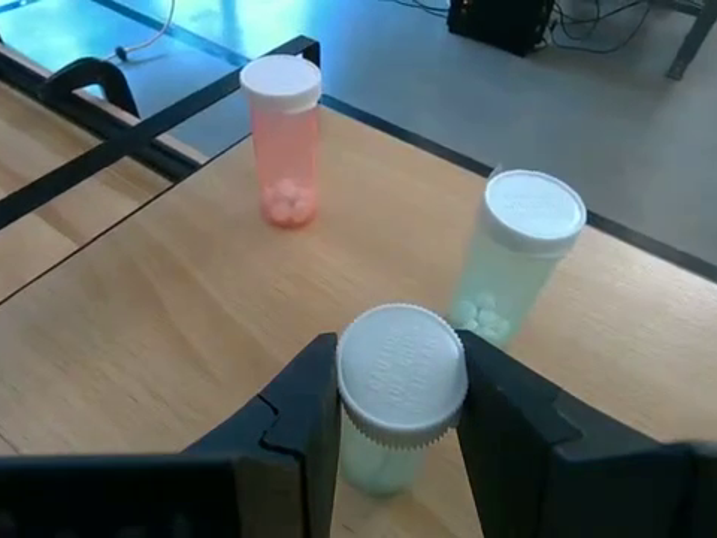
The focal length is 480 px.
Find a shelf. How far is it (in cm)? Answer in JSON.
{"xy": [148, 299], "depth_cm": 17.2}
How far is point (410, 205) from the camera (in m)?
0.215
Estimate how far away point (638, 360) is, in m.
0.171
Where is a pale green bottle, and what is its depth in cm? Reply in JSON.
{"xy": [398, 392], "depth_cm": 8.5}
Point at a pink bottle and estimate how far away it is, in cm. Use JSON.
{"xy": [280, 141], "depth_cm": 16.5}
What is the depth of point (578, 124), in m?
2.066
